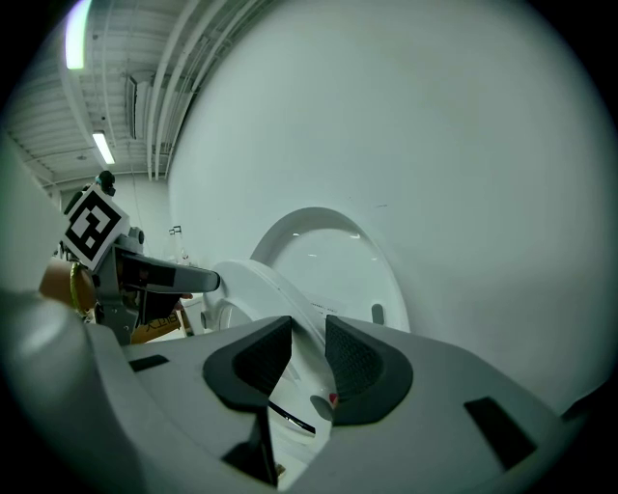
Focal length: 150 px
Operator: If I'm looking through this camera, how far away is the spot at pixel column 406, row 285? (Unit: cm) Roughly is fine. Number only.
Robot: 25
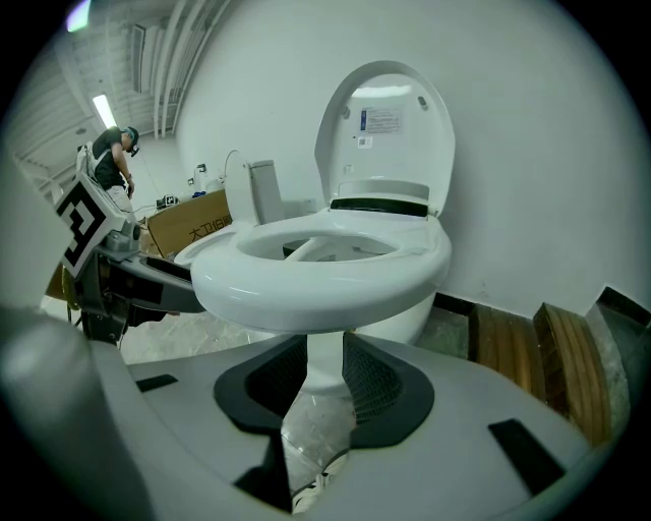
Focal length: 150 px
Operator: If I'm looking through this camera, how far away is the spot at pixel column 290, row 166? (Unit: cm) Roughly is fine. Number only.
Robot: 82
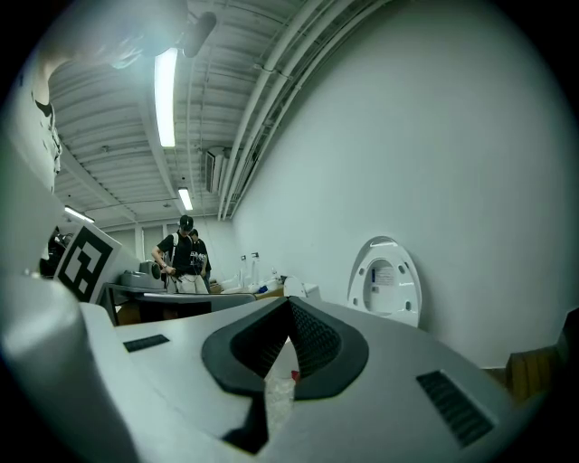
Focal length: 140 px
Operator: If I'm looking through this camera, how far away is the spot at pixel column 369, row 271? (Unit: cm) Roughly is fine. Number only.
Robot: 74
